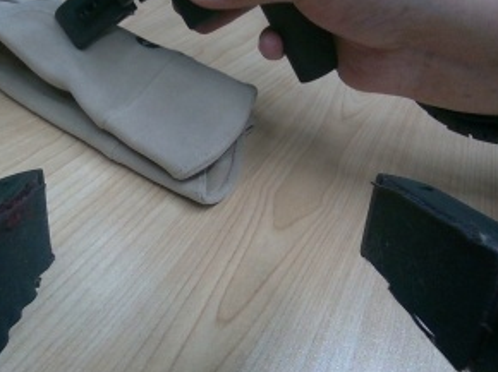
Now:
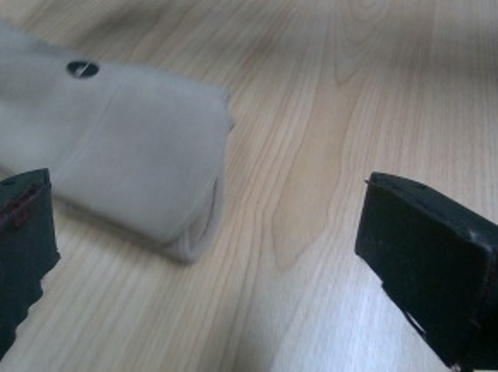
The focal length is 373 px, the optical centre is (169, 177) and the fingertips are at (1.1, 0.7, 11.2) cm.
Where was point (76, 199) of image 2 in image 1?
[122, 133]
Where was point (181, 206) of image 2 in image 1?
[200, 152]
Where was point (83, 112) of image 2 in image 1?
[140, 71]
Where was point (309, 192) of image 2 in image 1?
[308, 183]
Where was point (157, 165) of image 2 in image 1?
[189, 121]
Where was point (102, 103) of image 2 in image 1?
[155, 68]
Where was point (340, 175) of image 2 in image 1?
[336, 177]
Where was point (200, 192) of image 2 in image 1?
[217, 146]
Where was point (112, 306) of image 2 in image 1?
[136, 225]
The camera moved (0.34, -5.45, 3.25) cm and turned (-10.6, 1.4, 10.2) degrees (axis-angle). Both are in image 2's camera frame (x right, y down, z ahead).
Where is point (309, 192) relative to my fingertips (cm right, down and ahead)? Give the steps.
Same point in image 1: (308, 183)
Lens distortion: small
Corrected for the turn = (308, 183) rotated by (10.6, -1.4, -10.2) degrees = (293, 90)
Parallax in y = 90 - 192 = -102 px
Pixels from centre = 90 - 177 = -87 px
Depth = (focal length · move down - pixels from centre · move ahead) / parallax = (373 · (-5.45) - (-87) · 3.25) / (-102) = (-2032.85 - (-282.75)) / (-102) = -1750.1 / (-102) = 17.2 cm
Right of the camera = (x - centre x) · depth / focal length = (309 - 169) · 17.2 / 373 = 6.5 cm
Down from the camera = (y - centre y) · depth / focal length = (192 - 177) · 17.2 / 373 = 0.7 cm
From the fingertips = (right, down, depth) - fingertips = (6.5, 0.7, 17.2) - (1.1, 0.7, 11.2) = (5.4, 0.0, 6.0) cm
Would the fingertips close on that exact spot? no
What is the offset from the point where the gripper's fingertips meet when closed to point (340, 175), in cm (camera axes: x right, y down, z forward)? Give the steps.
Same point in image 1: (336, 177)
Lens distortion: small
Corrected for the turn = (336, 177) rotated by (10.6, -1.4, -10.2) degrees = (320, 78)
Parallax in y = 78 - 175 = -97 px
Pixels from centre = 78 - 177 = -99 px
Depth = (focal length · move down - pixels from centre · move ahead) / parallax = (373 · (-5.45) - (-99) · 3.25) / (-97) = (-2032.85 - (-321.75)) / (-97) = -1711.1 / (-97) = 17.6 cm
Right of the camera = (x - centre x) · depth / focal length = (340 - 169) · 17.6 / 373 = 8.1 cm
Down from the camera = (y - centre y) · depth / focal length = (175 - 177) · 17.6 / 373 = -0.1 cm
From the fingertips = (right, down, depth) - fingertips = (8.1, -0.1, 17.6) - (1.1, 0.7, 11.2) = (7.0, -0.8, 6.4) cm
Would the fingertips close on that exact spot? no
